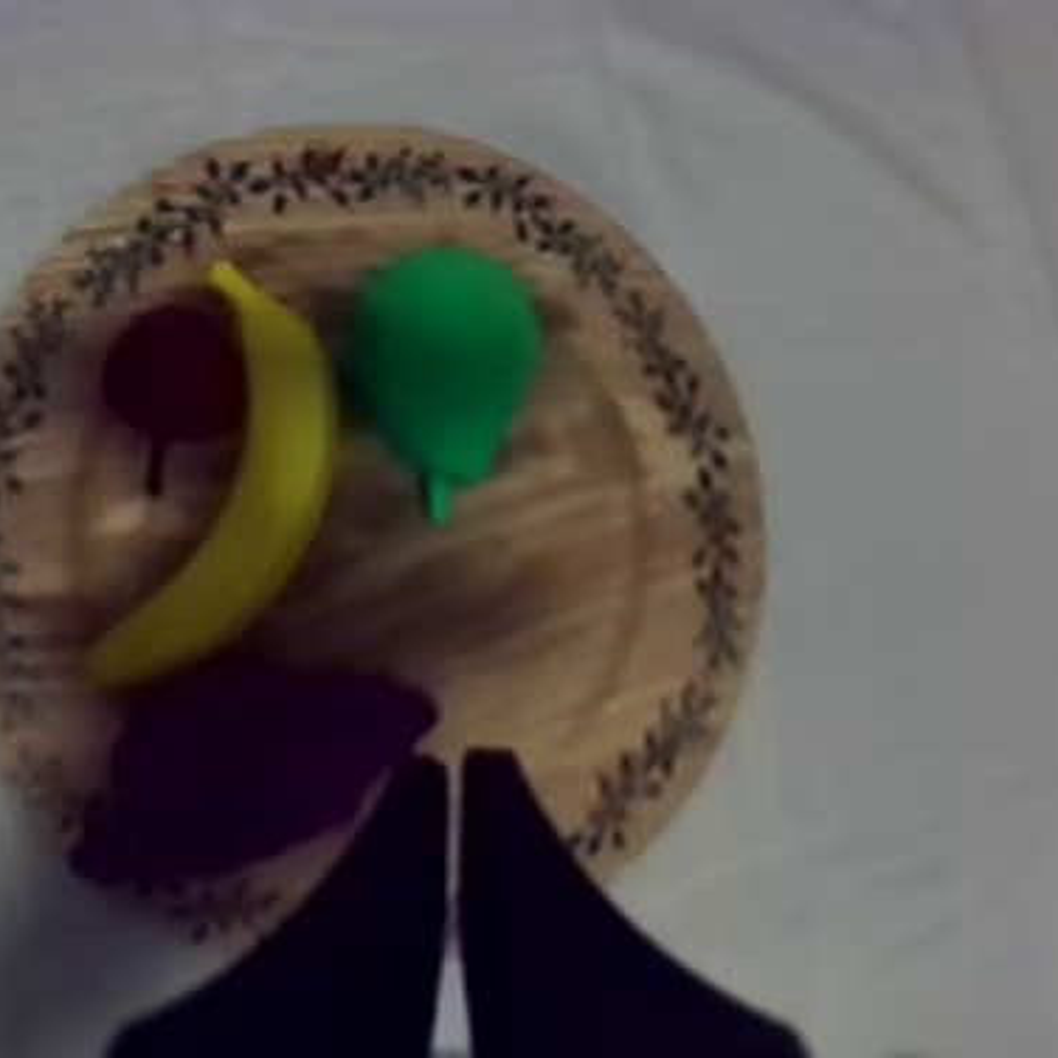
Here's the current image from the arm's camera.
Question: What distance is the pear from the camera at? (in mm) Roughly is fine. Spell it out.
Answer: three hundred fifty-five millimetres

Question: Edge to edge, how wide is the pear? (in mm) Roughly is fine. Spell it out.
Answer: seventy millimetres

